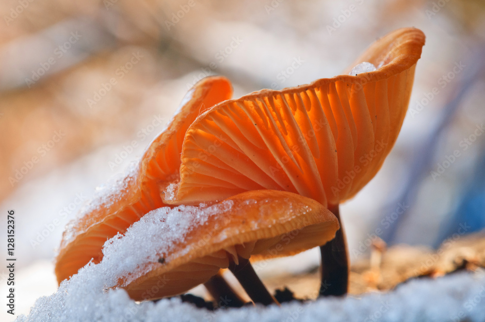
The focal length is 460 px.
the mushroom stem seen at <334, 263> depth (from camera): 89 millimeters.
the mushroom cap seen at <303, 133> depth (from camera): 73 millimeters.
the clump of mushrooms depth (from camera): 75 millimeters.
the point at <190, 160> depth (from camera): 70 millimeters.
